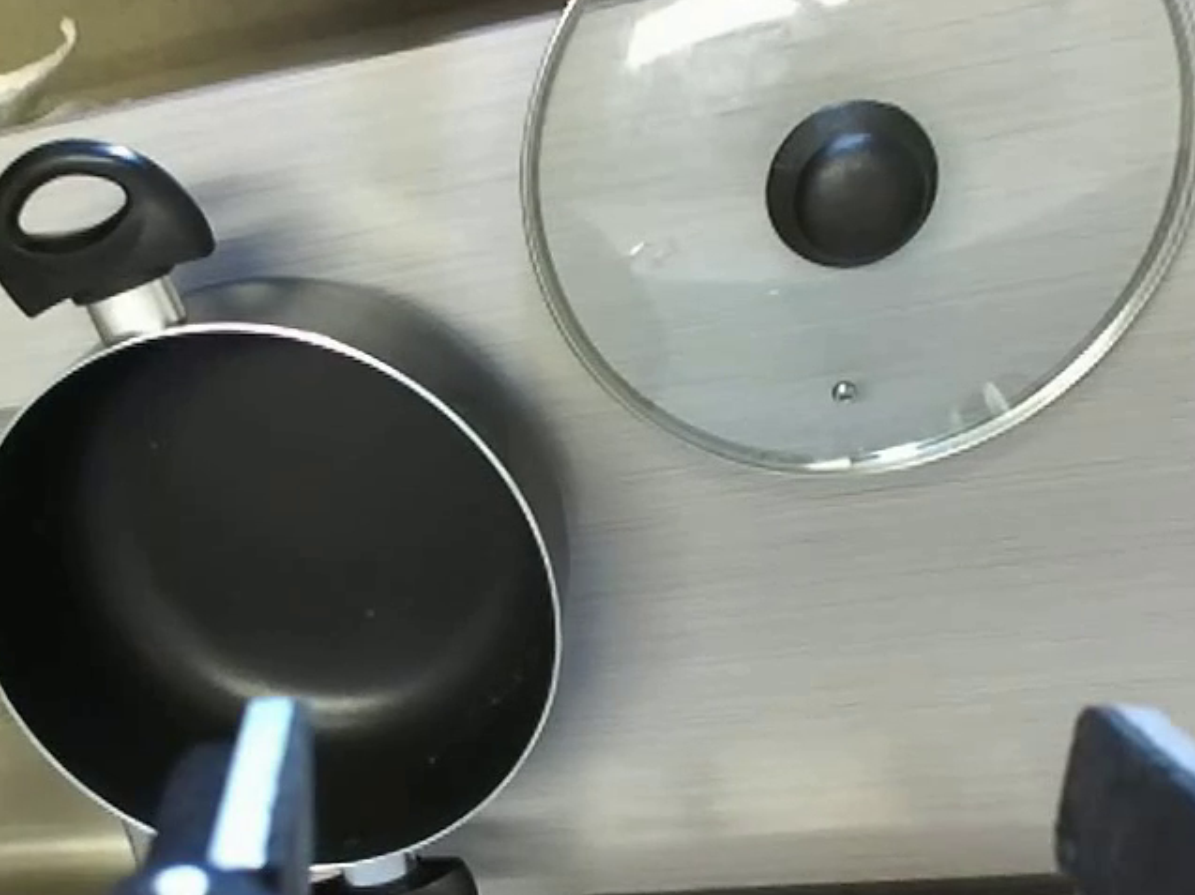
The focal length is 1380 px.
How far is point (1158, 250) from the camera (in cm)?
52.0
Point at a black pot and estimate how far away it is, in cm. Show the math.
Location: (265, 509)
Edge pixels: (108, 805), (376, 293)
Apparent size = sqrt((376 - 108)**2 + (805 - 293)**2) = 578 px
True size ~ 25.4 cm
Distance = focal length * true size / apparent size = 1380 * 25.4 / 578 = 60.6 cm
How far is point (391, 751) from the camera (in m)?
0.668
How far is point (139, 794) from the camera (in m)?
0.621
